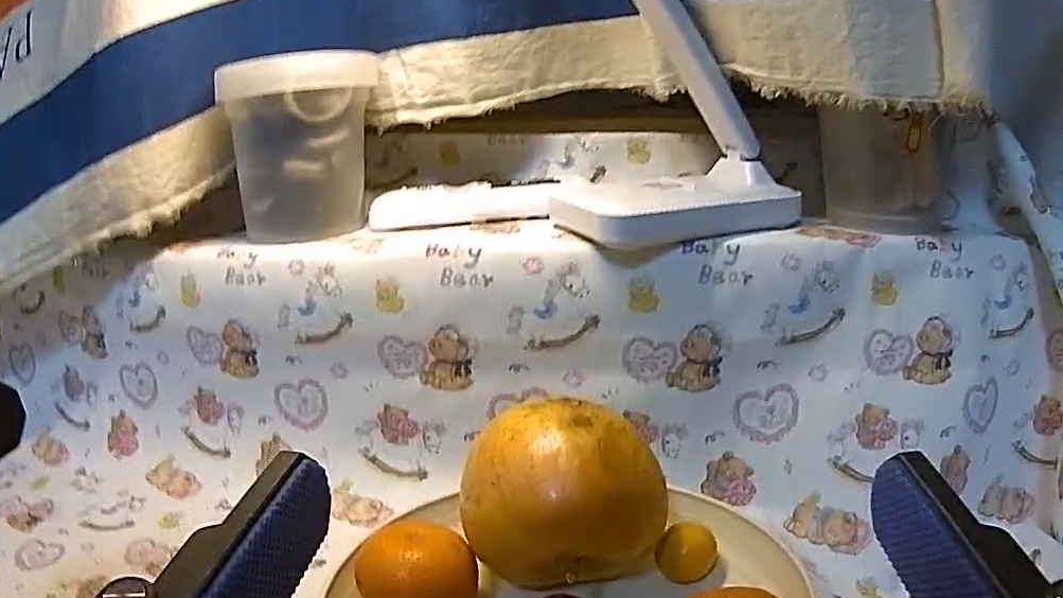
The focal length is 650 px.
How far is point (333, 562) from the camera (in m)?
0.278
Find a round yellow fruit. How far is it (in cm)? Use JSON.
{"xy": [564, 491], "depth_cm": 22.4}
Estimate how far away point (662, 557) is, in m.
0.264
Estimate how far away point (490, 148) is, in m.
0.433
